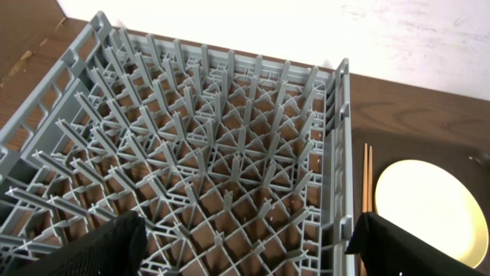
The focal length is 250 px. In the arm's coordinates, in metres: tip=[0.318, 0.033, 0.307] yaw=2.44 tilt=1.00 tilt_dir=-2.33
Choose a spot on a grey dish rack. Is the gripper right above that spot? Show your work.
Grey dish rack: pixel (191, 134)
Going straight down, the gripper lands at: (225, 270)
Gap right in the image ≈ -0.074 m
Gap up in the image ≈ 0.220 m
Image right, in the arm's axes = (cos(yaw), sin(yaw)) = (cos(2.44), sin(2.44)) = (-0.764, 0.645)
Image up, in the arm's axes = (-sin(yaw), cos(yaw)) = (-0.645, -0.764)
Move = gap right × image right + gap up × image up = -0.074 × (-0.764, 0.645) + 0.220 × (-0.645, -0.764) = (-0.085, -0.216) m
Goal = tip + move = (0.318, 0.033) + (-0.085, -0.216) = (0.233, -0.183) m
Distance to move = √((-0.085)² + (-0.216)²) = 0.232 m
Lined up (within 0.02 m)? 0.232 ≥ 0.02, so no
